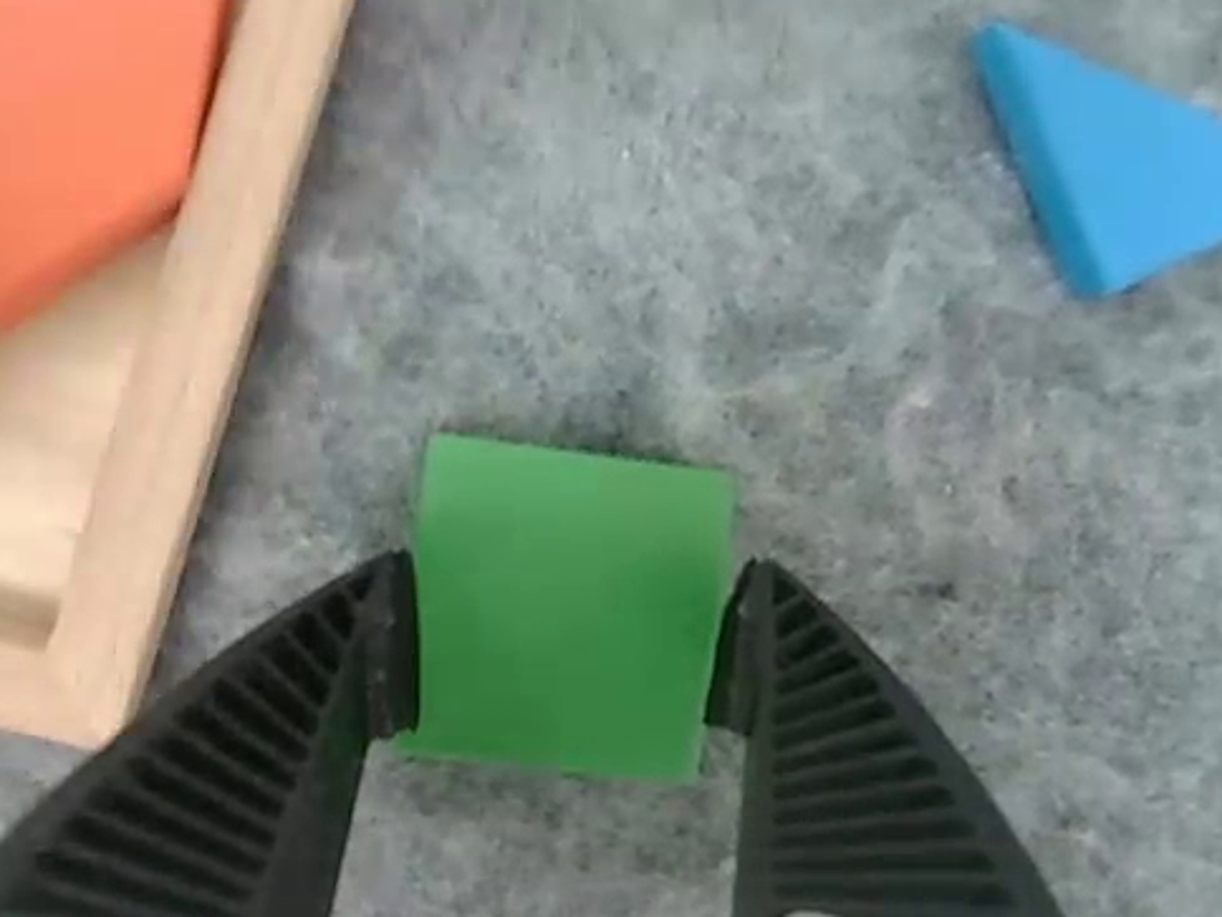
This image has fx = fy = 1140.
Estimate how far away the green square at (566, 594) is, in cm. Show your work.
Real span ≈ 3.6 cm
Opposite edges: (545, 767), (584, 453)
Span in pixels = √((584 - 545)² + (767 - 453)²) = 316 px
Depth = focal length · real span / span in pixels = 1140 · 3.6 / 316 = 13.0 cm
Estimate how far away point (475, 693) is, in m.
0.129
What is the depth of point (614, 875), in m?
0.139
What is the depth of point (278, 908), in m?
0.084
